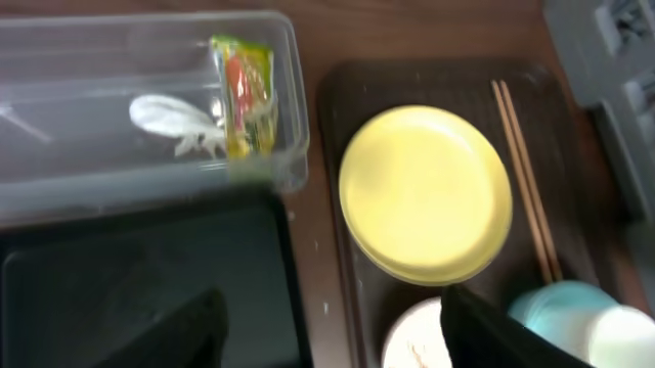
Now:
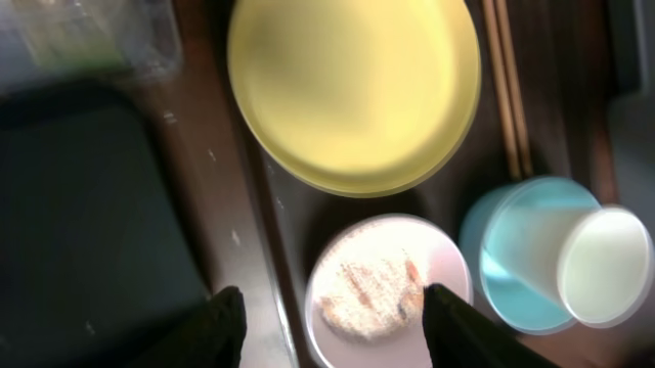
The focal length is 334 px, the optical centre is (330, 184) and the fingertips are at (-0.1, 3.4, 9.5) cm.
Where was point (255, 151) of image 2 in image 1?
[346, 243]
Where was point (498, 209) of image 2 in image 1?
[533, 305]
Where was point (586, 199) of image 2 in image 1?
[606, 300]
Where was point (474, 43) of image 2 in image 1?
[504, 176]
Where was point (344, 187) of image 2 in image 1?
[409, 275]
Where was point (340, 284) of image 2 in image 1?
[408, 361]
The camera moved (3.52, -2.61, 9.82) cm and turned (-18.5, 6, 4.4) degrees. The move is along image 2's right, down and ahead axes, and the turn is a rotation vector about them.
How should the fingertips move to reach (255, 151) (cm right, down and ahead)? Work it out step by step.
Match in image 1: (346, 243)
Lens distortion: small
Without the rotation = (346, 243) rotated by (18.5, -6, -4.4) degrees = (311, 134)
Shift in x = 311 - 255 = 56 px
Pixels from centre = 311 - 330 = -19 px
Depth = (focal length * move right - pixels from centre * move ahead) / shift = (334 * 3.52 - (-19) * 9.82) / 56 = (1175.68 - (-186.58)) / 56 = 1362.26 / 56 = 24.3 cm
Right of the camera = (x - centre x) * depth / focal length = (255 - 330) * 24.3 / 334 = -5.5 cm
Down from the camera = (y - centre y) * depth / focal length = (151 - 184) * 24.3 / 334 = -2.4 cm
From the fingertips = (right, down, depth) - fingertips = (-5.5, -2.4, 24.3) - (-0.1, 3.4, 9.5) = (-5.4, -5.8, 14.8) cm
Between the fingers? no
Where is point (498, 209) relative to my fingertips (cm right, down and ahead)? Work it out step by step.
Match in image 1: (533, 305)
Lens distortion: small
Without the rotation = (533, 305) rotated by (18.5, -6, -4.4) degrees = (483, 176)
Shift in y = 176 - 209 = -33 px
Pixels from centre = 176 - 184 = -8 px
Depth = (focal length * move down - pixels from centre * move ahead) / shift = (334 * (-2.61) - (-8) * 9.82) / (-33) = (-871.74 - (-78.56)) / (-33) = -793.18 / (-33) = 24.0 cm
Right of the camera = (x - centre x) * depth / focal length = (498 - 330) * 24.0 / 334 = 12.1 cm
Down from the camera = (y - centre y) * depth / focal length = (209 - 184) * 24.0 / 334 = 1.8 cm
From the fingertips = (right, down, depth) - fingertips = (12.1, 1.8, 24.0) - (-0.1, 3.4, 9.5) = (12.2, -1.6, 14.5) cm
Between the fingers? no
